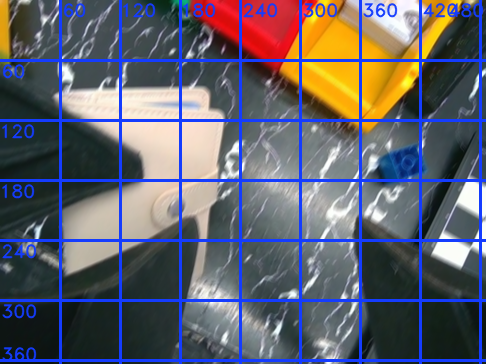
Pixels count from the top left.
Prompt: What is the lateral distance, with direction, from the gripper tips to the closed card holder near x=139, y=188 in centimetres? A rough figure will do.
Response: left 6 centimetres

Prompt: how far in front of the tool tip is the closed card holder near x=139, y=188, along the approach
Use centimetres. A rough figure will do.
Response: about 2 centimetres

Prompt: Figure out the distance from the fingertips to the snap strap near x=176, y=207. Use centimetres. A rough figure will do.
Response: about 6 centimetres

